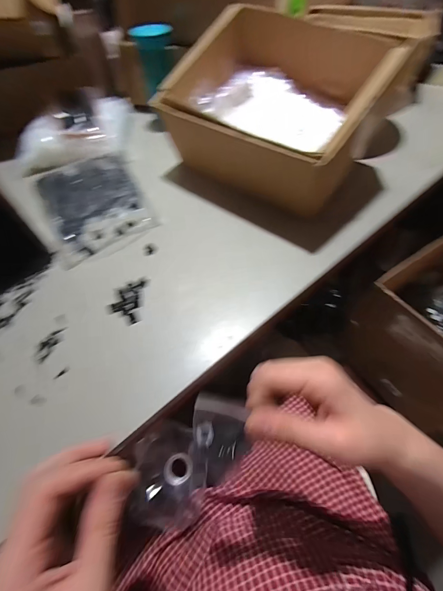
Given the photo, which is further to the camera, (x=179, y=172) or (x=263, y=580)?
(x=179, y=172)

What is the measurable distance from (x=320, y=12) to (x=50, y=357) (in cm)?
108.0

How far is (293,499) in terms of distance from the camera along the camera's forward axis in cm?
37.1

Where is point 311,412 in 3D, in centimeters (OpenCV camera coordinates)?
(6.9, 9.0, 20.5)

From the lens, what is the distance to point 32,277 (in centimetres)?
40.5

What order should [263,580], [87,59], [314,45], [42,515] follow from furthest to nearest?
[87,59]
[314,45]
[263,580]
[42,515]

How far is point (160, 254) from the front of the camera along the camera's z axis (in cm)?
43.2

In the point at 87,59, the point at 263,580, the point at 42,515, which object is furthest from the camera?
the point at 87,59

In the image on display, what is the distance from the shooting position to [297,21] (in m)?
0.42

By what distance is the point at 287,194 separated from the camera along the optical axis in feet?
1.50

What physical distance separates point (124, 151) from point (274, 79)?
1.073ft

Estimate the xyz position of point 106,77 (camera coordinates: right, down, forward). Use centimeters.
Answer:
(-27.6, -52.3, 63.9)

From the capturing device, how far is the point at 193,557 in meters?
0.36

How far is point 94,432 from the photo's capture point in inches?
13.58

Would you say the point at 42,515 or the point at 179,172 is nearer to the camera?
the point at 42,515

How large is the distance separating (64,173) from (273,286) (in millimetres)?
435

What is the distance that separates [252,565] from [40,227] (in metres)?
0.54

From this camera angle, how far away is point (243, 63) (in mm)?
513

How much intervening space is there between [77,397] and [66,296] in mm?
140

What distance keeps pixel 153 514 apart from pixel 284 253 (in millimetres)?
397

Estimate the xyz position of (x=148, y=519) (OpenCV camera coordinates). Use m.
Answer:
(-0.075, 0.229, 0.272)

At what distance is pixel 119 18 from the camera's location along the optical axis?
2.016 feet

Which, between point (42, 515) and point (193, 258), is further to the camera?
point (193, 258)
